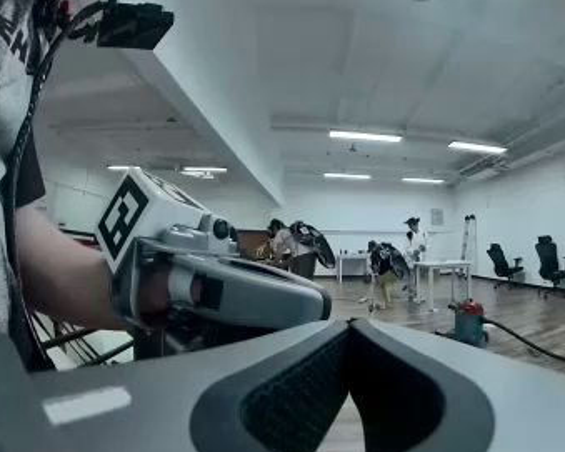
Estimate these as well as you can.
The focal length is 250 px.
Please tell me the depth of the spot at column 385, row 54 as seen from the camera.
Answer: 2730 millimetres.
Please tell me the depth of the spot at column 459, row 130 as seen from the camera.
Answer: 3905 millimetres.
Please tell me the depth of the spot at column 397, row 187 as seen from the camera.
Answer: 6035 millimetres.
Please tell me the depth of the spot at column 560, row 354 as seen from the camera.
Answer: 1542 millimetres.
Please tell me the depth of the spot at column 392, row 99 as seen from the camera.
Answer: 3590 millimetres.
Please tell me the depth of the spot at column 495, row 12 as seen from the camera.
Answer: 1555 millimetres.
